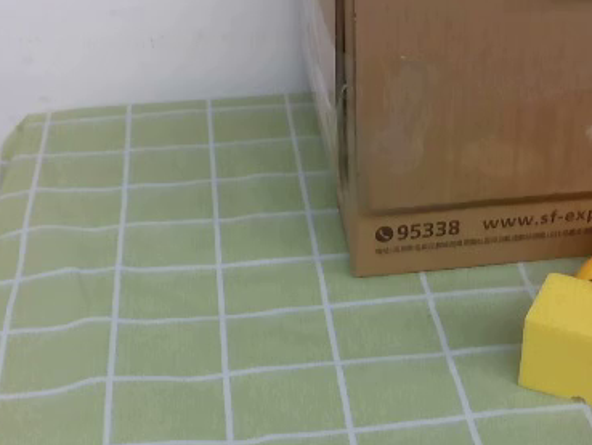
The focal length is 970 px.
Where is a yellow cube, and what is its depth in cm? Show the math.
Pixel: (576, 323)
Edges: (558, 396), (587, 282)
Size in the image = √((587 - 558)² + (396 - 282)²) = 118 px
Actual size ≈ 4.7 cm
Distance = focal length × actual size / size in the image = 970 × 4.7 / 118 = 38.6 cm
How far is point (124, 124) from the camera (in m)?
0.573
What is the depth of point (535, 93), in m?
0.402
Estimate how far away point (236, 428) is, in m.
0.385
